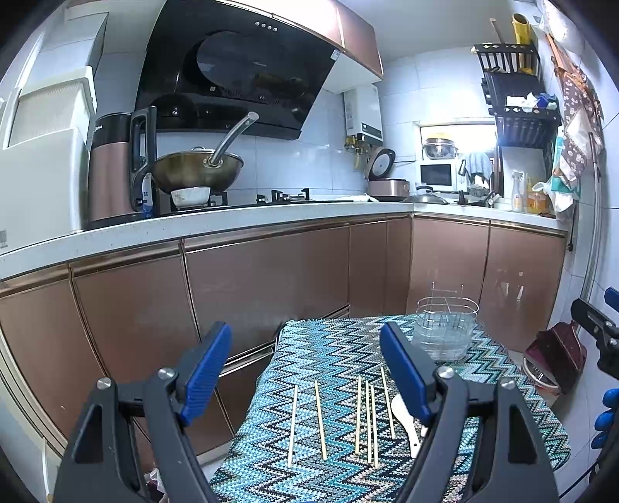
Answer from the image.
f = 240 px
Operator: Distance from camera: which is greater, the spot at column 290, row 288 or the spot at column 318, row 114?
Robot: The spot at column 318, row 114, by depth.
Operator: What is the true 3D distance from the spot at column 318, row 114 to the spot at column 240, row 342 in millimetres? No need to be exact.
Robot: Roughly 1447 millimetres.
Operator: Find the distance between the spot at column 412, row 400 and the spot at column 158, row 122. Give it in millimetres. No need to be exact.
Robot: Roughly 1098 millimetres.
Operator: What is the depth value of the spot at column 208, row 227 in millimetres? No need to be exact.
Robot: Close to 480 millimetres.
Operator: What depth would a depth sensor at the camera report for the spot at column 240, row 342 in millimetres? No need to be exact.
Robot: Roughly 591 millimetres from the viewpoint.
